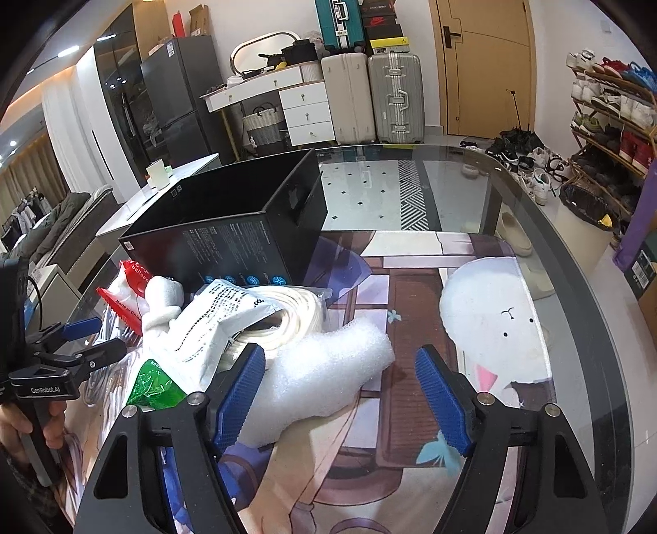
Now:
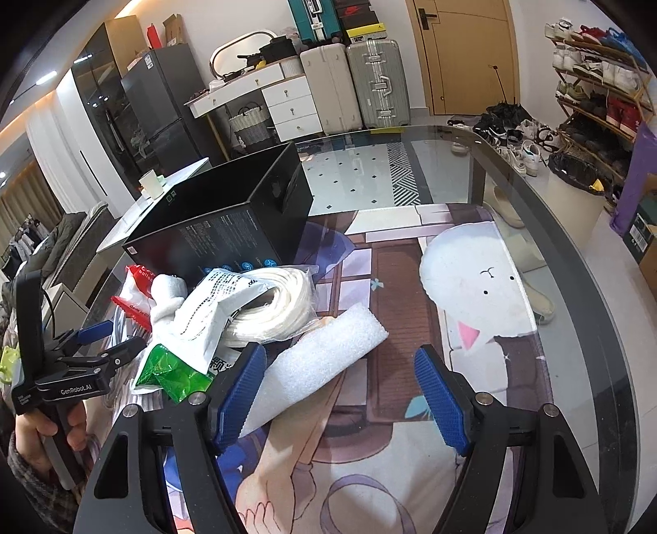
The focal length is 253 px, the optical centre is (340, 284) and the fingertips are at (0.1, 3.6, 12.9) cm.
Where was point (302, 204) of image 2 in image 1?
[316, 217]
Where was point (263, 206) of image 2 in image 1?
[278, 217]
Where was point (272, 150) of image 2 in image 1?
[289, 156]
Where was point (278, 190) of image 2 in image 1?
[295, 200]
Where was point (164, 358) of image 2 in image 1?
[156, 377]
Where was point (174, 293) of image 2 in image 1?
[170, 300]
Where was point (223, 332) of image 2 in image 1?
[223, 354]
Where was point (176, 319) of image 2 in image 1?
[170, 332]
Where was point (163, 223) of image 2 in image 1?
[165, 220]
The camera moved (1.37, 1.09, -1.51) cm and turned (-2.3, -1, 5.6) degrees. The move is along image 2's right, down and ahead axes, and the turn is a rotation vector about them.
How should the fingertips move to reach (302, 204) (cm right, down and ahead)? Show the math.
In image 1: (316, 217)
Lens distortion: too large to triangulate
Estimated depth ≈ 23.4 cm
Right of the camera ≈ -3.7 cm
Down from the camera ≈ -7.7 cm
Offset = (right, down, depth) - fingertips = (-3.7, -7.7, 23.4) - (0.1, 3.6, 12.9) = (-3.8, -11.3, 10.5) cm
Is that point where the fingertips would close? no
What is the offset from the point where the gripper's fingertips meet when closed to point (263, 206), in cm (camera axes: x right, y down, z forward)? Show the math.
In image 1: (278, 217)
Lens distortion: too large to triangulate
Estimated depth ≈ 16.2 cm
Right of the camera ≈ -5.3 cm
Down from the camera ≈ -5.4 cm
Offset = (right, down, depth) - fingertips = (-5.3, -5.4, 16.2) - (0.1, 3.6, 12.9) = (-5.4, -9.0, 3.3) cm
Is that point where the fingertips would close? no
